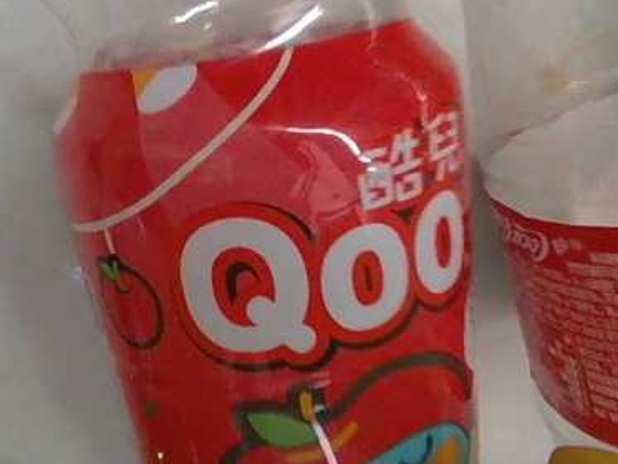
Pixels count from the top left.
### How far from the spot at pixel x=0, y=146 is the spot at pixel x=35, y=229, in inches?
0.7

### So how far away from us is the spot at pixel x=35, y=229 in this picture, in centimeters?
12.6

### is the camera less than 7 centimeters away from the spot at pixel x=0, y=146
no

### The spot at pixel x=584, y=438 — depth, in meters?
0.120

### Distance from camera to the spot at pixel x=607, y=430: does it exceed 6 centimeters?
yes

